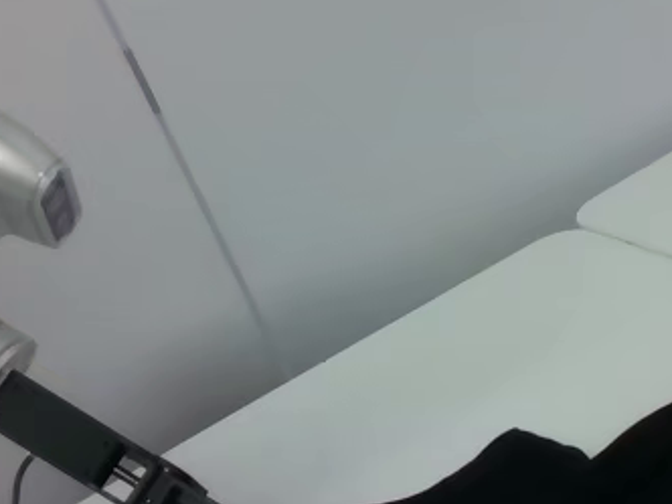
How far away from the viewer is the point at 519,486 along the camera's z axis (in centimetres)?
55.1

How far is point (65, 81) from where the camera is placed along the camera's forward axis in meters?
0.730

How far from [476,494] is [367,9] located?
0.336m

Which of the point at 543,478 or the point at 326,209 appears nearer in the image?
the point at 543,478

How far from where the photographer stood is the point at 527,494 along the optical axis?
1.782ft

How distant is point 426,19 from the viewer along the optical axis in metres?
0.778

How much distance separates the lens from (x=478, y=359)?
27.40 inches

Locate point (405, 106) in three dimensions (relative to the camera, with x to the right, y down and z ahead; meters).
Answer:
(0.045, -0.094, 0.792)

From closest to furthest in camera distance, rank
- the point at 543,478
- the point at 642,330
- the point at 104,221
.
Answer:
the point at 543,478 < the point at 642,330 < the point at 104,221

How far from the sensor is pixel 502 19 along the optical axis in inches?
31.23

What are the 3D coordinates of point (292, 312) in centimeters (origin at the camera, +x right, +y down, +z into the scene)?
(-2.9, 4.0, 81.1)

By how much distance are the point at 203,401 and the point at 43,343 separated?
0.361 feet

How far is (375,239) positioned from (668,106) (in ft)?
0.754

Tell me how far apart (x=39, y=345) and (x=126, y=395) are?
65mm

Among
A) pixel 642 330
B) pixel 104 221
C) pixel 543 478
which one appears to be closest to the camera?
pixel 543 478

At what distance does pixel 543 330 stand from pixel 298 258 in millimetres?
184

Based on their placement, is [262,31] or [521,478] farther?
[262,31]

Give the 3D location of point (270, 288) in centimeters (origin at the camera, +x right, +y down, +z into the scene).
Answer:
(-4.3, 2.4, 80.3)

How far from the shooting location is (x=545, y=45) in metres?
0.808

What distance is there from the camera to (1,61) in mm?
717

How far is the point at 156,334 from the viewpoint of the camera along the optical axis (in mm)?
791

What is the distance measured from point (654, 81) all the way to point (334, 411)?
0.331m

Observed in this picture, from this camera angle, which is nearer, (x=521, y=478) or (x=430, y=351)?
(x=521, y=478)
